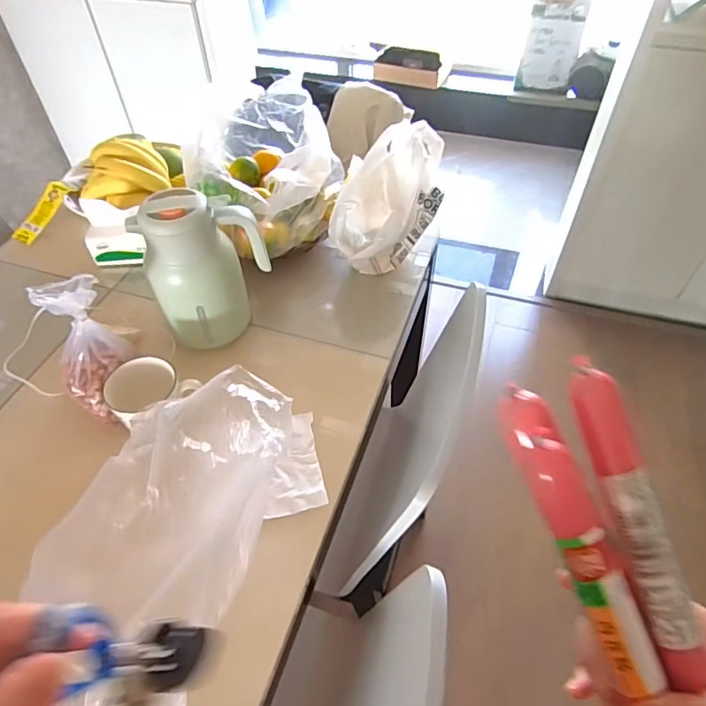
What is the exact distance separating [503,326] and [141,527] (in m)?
1.628

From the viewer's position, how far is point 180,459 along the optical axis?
1.788 ft

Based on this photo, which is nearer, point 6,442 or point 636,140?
point 6,442

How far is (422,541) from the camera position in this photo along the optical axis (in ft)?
4.295

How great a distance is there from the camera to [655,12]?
1272 mm

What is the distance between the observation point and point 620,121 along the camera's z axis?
1480 millimetres

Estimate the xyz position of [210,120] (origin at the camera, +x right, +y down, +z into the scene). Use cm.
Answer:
(-51.5, -83.7, 182.1)

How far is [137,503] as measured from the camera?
53.6cm

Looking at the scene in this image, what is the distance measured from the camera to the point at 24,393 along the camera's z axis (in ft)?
2.462

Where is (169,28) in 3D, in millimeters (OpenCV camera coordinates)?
(-595, -1050, 1636)

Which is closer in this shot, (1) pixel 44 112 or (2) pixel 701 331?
(2) pixel 701 331

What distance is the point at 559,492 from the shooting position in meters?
0.224

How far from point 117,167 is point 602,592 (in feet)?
3.296

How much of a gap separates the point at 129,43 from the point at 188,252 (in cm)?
147.4

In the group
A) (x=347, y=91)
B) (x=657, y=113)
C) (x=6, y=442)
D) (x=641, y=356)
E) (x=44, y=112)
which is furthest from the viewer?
(x=44, y=112)

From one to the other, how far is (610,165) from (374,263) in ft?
3.552

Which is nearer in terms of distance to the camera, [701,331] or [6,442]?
[6,442]

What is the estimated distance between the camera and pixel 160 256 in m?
0.701

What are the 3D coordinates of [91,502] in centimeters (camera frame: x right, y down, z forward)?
(-27.9, 16.0, 54.0)

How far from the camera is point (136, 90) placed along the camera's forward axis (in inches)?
72.64

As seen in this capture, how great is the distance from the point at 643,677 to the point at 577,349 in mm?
1796

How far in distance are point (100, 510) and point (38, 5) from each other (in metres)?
2.008

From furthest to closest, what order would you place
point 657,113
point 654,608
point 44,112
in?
1. point 44,112
2. point 657,113
3. point 654,608
